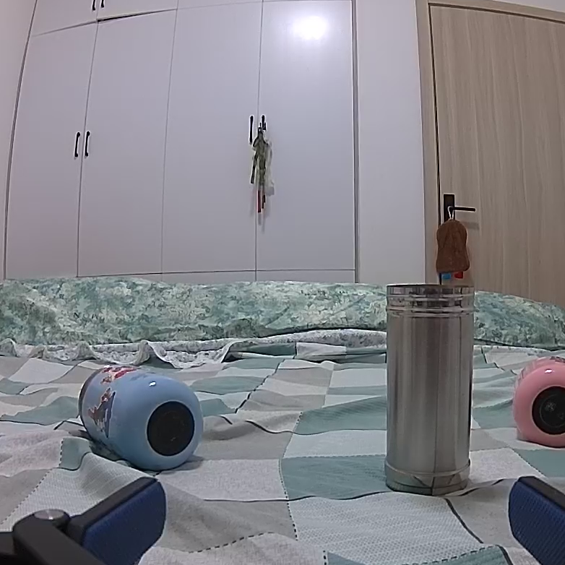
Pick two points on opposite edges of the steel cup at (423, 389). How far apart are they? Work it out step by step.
Actual size: about 6.1 cm
Edge pixels: (386, 389), (472, 390)
Apparent size = sqrt((472 - 386)^2 + (390 - 389)^2) = 86 px
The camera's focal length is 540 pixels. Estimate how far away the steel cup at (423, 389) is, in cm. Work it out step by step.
Distance = focal length * actual size / apparent size = 540 * 6.1 / 86 = 38.3 cm
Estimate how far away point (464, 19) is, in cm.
224.3
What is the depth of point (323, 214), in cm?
230.1
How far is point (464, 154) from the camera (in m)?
2.30
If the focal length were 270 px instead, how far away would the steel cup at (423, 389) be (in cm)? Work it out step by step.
Distance = focal length * actual size / apparent size = 270 * 6.1 / 86 = 19.2 cm
